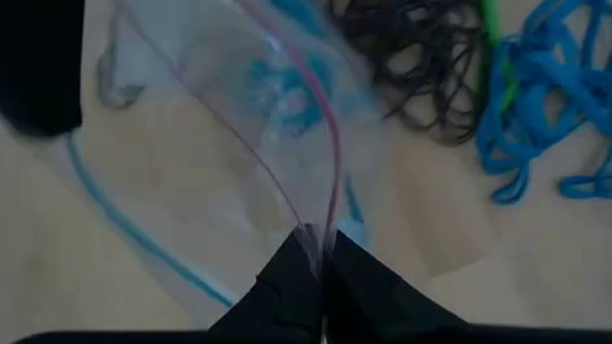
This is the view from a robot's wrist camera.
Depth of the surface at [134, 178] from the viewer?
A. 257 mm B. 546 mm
A
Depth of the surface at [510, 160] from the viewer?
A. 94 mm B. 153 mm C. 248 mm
C
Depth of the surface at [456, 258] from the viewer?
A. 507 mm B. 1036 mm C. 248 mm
C
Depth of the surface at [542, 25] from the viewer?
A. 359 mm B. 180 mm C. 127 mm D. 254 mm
D
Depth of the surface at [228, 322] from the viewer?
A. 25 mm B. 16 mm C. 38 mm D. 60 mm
D
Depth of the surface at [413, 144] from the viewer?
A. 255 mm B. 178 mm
A
